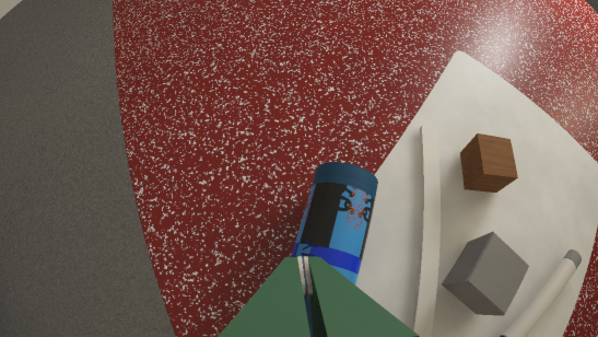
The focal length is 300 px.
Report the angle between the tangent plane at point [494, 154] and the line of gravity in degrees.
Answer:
90 deg
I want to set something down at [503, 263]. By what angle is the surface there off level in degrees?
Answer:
0 deg
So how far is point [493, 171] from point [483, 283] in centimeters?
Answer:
8.7 cm
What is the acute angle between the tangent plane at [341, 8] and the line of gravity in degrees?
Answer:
90 deg
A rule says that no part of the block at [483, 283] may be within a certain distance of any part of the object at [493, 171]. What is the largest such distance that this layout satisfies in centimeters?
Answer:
4.5 cm
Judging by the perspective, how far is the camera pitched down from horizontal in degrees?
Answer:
66 deg
